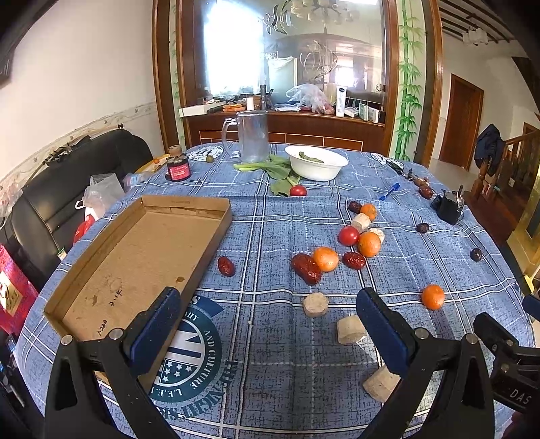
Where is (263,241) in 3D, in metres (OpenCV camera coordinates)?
(-0.008, 0.021, 0.310)

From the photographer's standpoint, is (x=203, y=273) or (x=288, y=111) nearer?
(x=203, y=273)

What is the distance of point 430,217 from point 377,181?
6.80 inches

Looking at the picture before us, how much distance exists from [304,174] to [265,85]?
0.872 meters

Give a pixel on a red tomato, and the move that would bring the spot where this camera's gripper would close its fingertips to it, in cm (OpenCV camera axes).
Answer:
(348,235), offset (11.5, -2.3, 15.5)

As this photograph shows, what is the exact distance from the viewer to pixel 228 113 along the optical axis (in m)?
1.015

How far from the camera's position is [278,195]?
0.401m

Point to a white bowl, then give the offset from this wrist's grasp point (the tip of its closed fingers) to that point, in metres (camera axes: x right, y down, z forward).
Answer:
(315, 166), offset (0.100, -0.164, 0.292)

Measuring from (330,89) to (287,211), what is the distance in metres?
0.961

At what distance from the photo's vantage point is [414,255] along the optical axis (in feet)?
0.890

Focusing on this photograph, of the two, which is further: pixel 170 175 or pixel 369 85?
pixel 369 85

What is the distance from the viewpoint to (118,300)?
210mm

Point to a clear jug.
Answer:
(251, 137)

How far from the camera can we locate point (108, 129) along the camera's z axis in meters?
0.975

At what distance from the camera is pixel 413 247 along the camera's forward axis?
28.4 cm

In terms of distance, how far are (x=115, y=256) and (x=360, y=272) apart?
0.381 meters

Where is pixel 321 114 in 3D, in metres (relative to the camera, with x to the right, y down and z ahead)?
(0.255, -0.550, 0.889)

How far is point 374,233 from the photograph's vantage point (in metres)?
0.271

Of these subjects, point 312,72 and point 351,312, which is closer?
point 351,312

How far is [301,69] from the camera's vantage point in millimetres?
907
